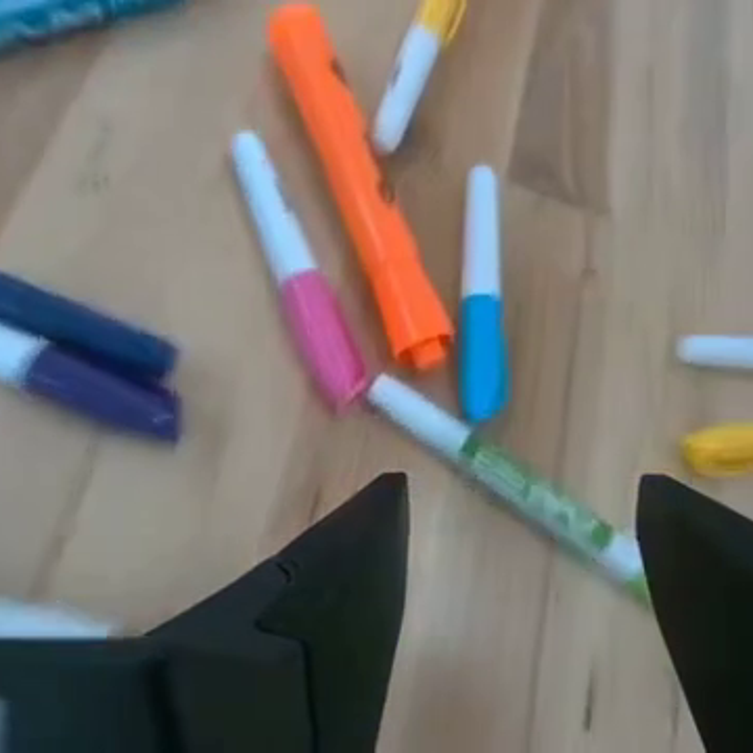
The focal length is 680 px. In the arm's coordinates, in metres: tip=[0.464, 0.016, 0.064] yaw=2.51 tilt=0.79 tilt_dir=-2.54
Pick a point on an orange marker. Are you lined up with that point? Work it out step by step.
Orange marker: pixel (354, 178)
Going straight down, the gripper lands at: (407, 555)
Gap right in the picture ≈ -0.023 m
Gap up in the picture ≈ 0.104 m
Picture right, in the arm's axes = (cos(yaw), sin(yaw)) = (cos(2.51), sin(2.51)) = (-0.807, 0.590)
Picture up, in the arm's axes = (-sin(yaw), cos(yaw)) = (-0.590, -0.807)
Move = gap right × picture right + gap up × picture up = -0.023 × (-0.807, 0.590) + 0.104 × (-0.590, -0.807) = (-0.043, -0.097) m
New position = tip + move = (0.464, 0.016) + (-0.043, -0.097) = (0.421, -0.081) m
Length of the move = √((-0.043)² + (-0.097)²) = 0.106 m
Lined up (within 0.02 m)? 0.106 ≥ 0.02, so no
